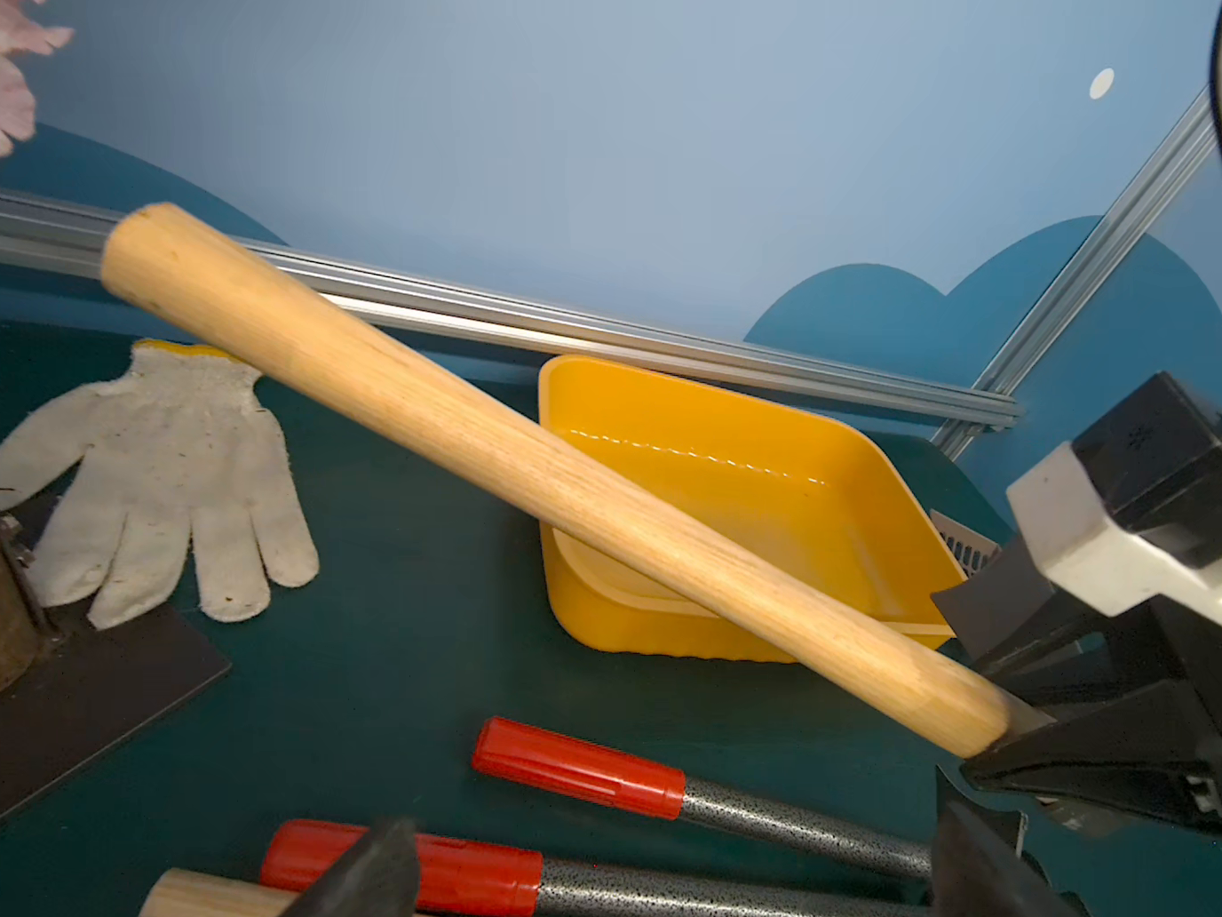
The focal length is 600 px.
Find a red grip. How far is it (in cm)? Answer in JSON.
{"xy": [555, 762], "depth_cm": 29.4}
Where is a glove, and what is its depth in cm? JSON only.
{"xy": [170, 437], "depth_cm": 35.7}
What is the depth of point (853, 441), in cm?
59.2
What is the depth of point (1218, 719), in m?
0.156
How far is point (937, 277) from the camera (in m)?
0.650
